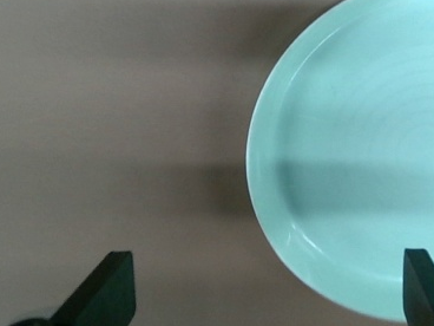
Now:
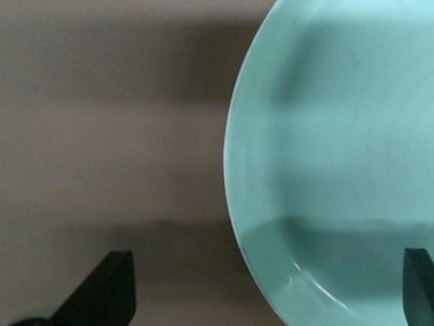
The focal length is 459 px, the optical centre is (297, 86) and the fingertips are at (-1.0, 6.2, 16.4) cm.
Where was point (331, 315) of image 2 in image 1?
[322, 264]
